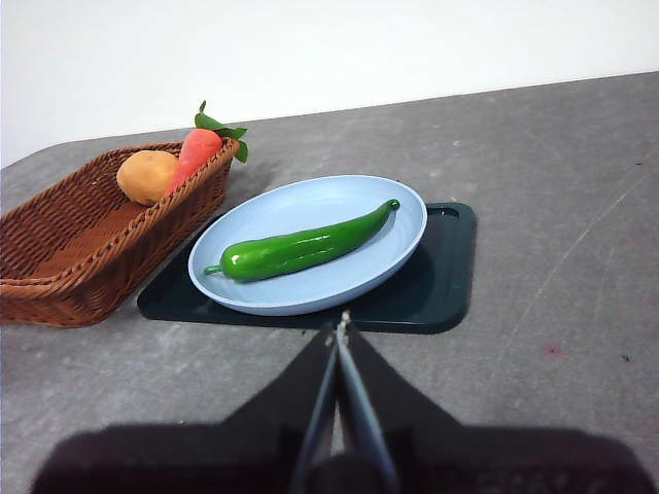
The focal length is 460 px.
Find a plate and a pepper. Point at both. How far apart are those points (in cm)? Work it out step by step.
Plate: pixel (312, 203), depth ≈ 46.0 cm
Pepper: pixel (280, 254), depth ≈ 35.8 cm
Offset in the image plane ≈ 5.3 cm
Depth offset = 46.0 - 35.8 = 10.2 cm
Distance = √(offset in the image plane² + depth offset²) = √(5.3² + 10.2²) = 11.5 cm
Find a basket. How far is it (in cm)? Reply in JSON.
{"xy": [78, 246], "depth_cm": 48.9}
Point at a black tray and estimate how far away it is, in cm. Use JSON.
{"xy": [424, 298], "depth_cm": 32.0}
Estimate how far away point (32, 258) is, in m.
0.462
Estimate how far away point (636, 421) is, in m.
0.223
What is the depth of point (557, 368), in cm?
25.7
